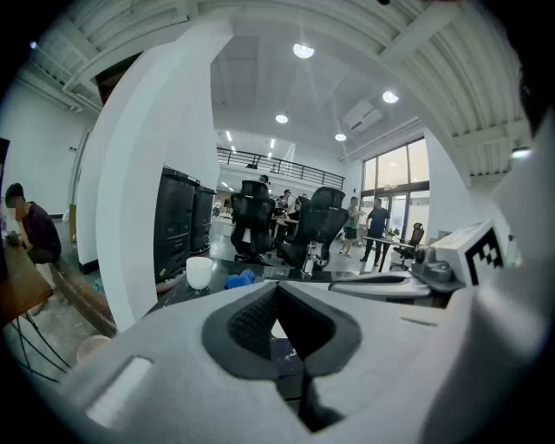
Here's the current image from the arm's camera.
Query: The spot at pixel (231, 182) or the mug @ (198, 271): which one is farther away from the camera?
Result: the spot at pixel (231, 182)
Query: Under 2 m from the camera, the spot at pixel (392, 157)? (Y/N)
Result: N
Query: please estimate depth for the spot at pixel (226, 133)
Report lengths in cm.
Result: about 536 cm
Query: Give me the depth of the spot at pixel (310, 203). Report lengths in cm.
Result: about 107 cm
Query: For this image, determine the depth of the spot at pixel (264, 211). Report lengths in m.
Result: about 1.35 m
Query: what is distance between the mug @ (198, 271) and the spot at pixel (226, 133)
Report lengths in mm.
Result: about 6976 mm
